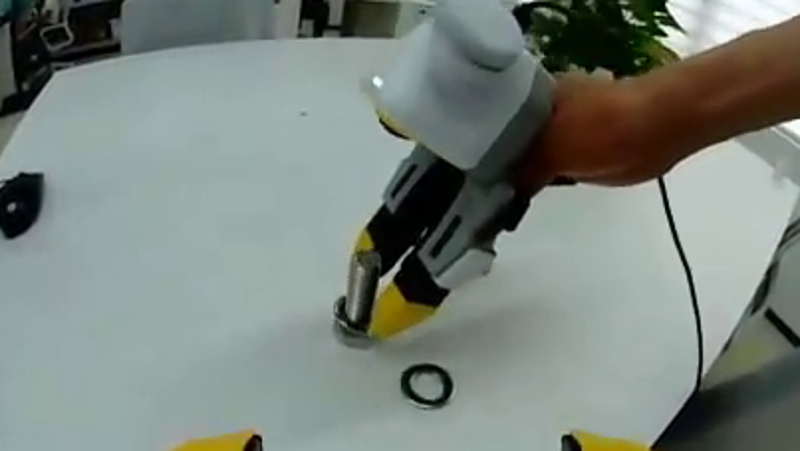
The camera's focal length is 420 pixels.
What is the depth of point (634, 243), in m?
0.466
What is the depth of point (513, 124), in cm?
18.2
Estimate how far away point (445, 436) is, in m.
0.241
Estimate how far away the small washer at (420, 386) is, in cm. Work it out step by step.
True size ≈ 3.5 cm
Endpoints: (401, 386), (453, 386)
Apparent size = 453 - 401 = 52 px
Depth = focal length × true size / apparent size = 420 × 3.5 / 52 = 28.3 cm
